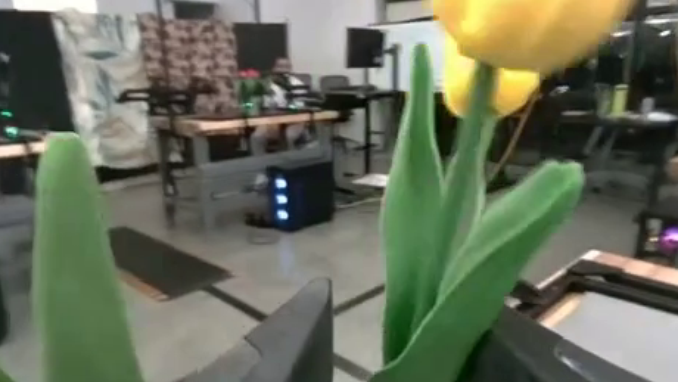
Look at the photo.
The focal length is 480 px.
The surface at (230,189) lies at roughly 3.5 metres from the camera.
Of the surface at (553,313) and the surface at (84,83), the camera is farther from the surface at (84,83).
The camera is separated from the surface at (236,5) by 4.4 metres.
